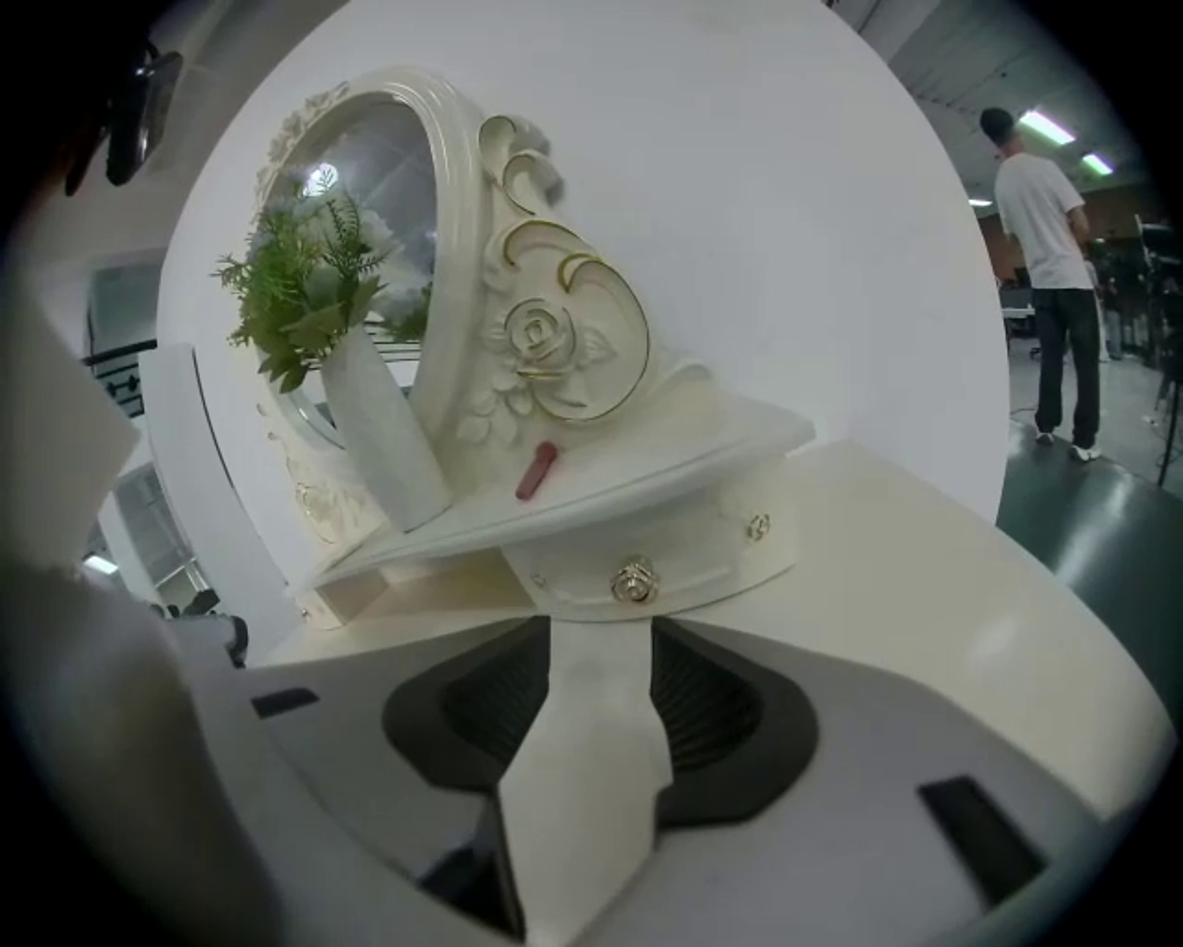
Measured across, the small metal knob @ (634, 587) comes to 2.4 centimeters.
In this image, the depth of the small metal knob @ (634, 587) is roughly 14.0 centimeters.
